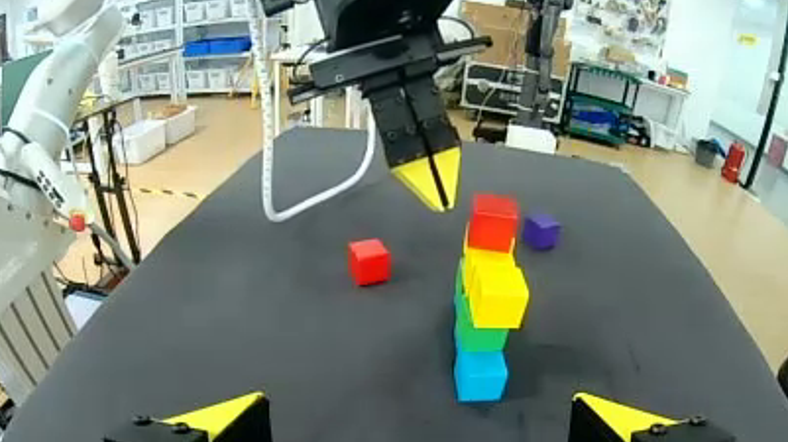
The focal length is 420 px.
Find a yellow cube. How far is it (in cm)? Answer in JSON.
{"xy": [498, 297], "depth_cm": 25.3}
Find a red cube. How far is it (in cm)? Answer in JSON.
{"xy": [494, 215], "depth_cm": 27.4}
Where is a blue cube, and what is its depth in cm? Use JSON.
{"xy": [482, 376], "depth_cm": 27.2}
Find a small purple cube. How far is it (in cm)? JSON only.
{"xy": [543, 230], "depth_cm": 46.0}
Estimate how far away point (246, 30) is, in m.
3.778
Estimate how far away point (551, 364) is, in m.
0.323
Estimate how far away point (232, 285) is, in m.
0.358
